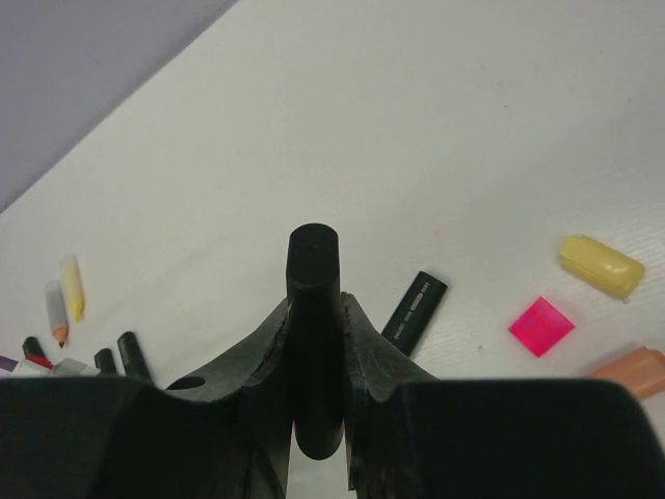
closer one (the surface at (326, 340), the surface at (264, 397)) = surface at (264, 397)
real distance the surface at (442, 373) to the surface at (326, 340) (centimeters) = 21.6
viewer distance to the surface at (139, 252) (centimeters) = 50.2
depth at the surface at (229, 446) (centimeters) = 5.2
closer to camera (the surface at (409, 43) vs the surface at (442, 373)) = surface at (442, 373)
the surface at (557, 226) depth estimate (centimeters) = 27.2
